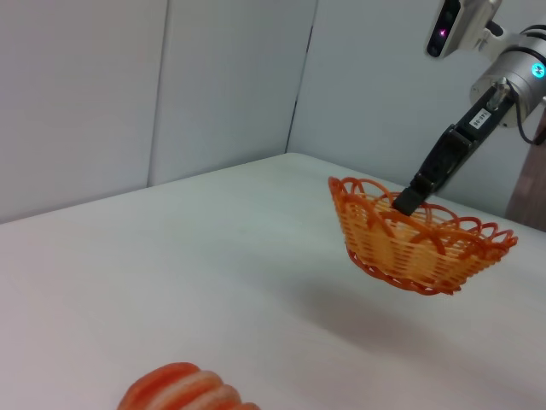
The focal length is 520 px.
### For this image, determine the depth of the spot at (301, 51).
about 853 mm

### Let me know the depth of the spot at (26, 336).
about 329 mm

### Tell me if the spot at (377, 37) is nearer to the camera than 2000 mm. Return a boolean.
true

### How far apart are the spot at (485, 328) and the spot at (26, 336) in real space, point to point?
about 370 mm

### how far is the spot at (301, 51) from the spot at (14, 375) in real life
about 687 mm

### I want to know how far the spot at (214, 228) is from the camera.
about 548 mm

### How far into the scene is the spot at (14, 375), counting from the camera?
about 296 mm

